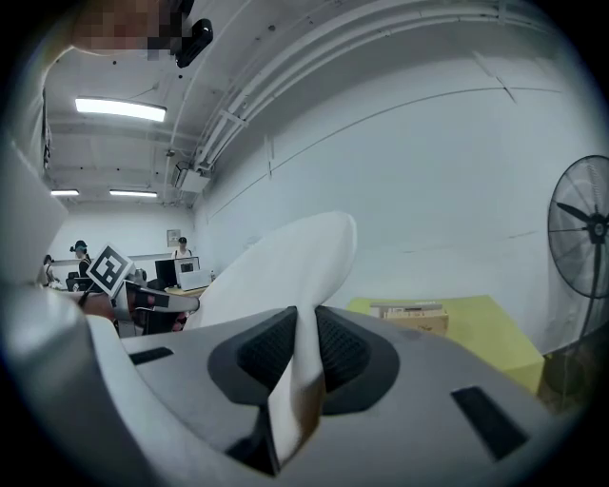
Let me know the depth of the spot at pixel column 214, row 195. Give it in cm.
313.5 cm
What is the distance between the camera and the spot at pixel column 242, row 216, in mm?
2229 mm
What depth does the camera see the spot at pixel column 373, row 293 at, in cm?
102.9 cm
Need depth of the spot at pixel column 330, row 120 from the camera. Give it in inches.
47.1 in
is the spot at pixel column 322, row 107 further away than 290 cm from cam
no
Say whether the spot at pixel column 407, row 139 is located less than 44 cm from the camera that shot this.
no
